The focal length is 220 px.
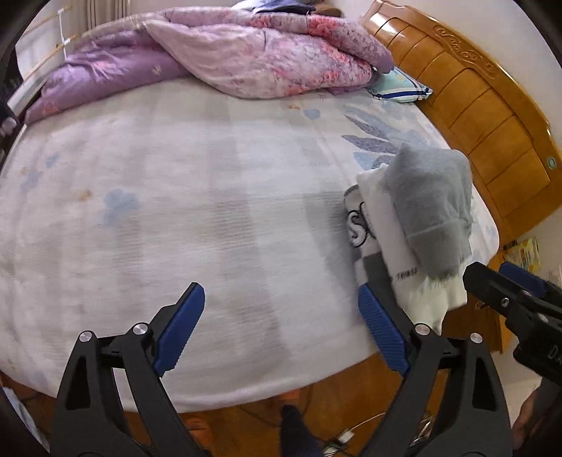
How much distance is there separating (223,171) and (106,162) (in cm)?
30.8

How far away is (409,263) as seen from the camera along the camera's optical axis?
0.302 metres

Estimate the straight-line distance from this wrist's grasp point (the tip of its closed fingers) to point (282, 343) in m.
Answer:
0.250

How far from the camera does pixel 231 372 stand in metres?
0.283

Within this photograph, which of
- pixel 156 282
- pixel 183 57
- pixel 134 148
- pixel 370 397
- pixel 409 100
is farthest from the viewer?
pixel 409 100

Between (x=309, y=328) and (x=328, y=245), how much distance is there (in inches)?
6.49

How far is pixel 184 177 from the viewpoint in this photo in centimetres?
41.2

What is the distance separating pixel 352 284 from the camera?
0.389 m

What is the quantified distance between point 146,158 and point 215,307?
14.14 inches

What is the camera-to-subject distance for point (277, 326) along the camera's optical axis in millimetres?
333

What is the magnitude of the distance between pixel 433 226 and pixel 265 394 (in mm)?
381

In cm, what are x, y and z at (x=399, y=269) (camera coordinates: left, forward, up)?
(-19.8, 31.1, -7.1)

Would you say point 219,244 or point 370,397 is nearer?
point 219,244

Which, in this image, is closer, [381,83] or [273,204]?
[273,204]

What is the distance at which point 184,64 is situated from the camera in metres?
0.514

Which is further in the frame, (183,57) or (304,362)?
(183,57)

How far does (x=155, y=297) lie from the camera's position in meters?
0.304

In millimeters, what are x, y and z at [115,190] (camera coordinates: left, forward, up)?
(353, 359, 76)

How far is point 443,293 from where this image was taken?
1.066 feet

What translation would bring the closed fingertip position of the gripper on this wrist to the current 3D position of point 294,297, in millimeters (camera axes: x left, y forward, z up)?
(-26, 229, -89)

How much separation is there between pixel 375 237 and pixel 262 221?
0.696 ft

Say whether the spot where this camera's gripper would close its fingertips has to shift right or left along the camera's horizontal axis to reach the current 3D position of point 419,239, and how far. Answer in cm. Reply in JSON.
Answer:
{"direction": "right", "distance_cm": 20.9}

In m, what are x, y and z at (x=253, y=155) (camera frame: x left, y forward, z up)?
(0.060, 0.479, 0.163)

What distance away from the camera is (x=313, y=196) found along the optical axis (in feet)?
1.521

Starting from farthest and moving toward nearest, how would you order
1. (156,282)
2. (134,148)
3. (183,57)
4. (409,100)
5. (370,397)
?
(409,100) → (370,397) → (183,57) → (134,148) → (156,282)

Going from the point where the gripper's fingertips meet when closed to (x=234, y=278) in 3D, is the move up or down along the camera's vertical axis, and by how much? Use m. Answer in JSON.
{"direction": "down", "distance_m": 0.053}

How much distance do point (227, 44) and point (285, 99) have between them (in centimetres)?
28.9
